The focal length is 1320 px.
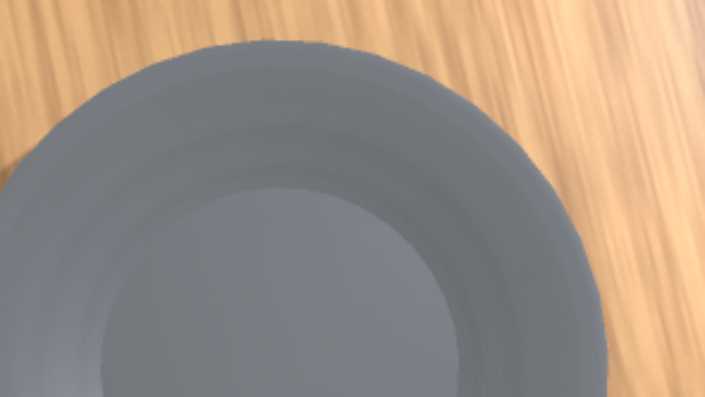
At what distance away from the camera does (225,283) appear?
0.370 meters

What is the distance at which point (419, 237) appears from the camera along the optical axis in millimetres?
370

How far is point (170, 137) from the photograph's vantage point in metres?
0.366

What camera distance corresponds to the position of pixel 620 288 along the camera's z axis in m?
0.373

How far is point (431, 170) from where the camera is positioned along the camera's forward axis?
365 mm

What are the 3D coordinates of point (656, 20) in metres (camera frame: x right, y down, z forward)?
(0.087, -0.051, 0.382)

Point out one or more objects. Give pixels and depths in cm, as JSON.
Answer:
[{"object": "plate", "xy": [285, 352], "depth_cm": 36.8}]

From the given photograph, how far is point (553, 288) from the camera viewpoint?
356 millimetres

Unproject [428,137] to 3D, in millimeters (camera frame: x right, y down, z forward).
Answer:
(21, -17, 363)

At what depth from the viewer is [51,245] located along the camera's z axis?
36.2cm

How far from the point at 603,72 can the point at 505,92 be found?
0.094ft

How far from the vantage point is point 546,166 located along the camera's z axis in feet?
1.238
